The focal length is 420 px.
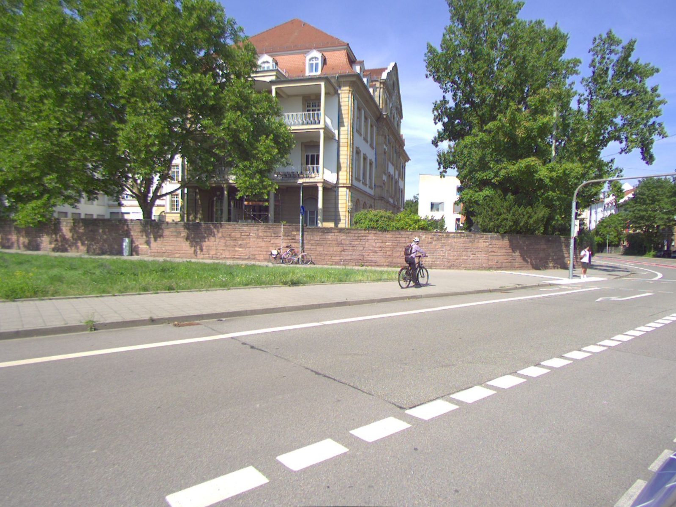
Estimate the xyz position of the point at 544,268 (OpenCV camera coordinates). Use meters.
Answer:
(14.21, 1.01, 28.50)

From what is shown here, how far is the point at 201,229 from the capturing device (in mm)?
26239

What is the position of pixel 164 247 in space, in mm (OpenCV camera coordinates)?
(-11042, -375, 27075)

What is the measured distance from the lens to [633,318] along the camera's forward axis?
9.39 m

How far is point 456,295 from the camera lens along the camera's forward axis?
45.4ft

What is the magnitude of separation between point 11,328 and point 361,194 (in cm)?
3552

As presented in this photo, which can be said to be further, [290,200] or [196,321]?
[290,200]

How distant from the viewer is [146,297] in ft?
33.8

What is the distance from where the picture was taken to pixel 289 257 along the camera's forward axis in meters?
24.4

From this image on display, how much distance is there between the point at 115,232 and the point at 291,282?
20.0m

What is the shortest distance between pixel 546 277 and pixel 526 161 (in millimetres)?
6611

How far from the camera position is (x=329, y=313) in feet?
31.5

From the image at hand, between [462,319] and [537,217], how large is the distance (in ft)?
63.6

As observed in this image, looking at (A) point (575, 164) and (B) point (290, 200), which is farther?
(B) point (290, 200)

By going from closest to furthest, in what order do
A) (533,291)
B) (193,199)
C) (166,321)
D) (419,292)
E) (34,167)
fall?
(166,321), (419,292), (533,291), (34,167), (193,199)

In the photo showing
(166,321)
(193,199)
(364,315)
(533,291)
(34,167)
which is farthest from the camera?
(193,199)

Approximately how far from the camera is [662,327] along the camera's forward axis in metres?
8.35

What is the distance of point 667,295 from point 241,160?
22.0 m

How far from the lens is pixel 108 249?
2850 centimetres

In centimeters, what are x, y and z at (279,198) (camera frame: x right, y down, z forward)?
(-517, -467, 3734)

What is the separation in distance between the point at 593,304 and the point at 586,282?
9.49 m

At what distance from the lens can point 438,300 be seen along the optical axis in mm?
12513

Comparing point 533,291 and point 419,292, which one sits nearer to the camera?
point 419,292
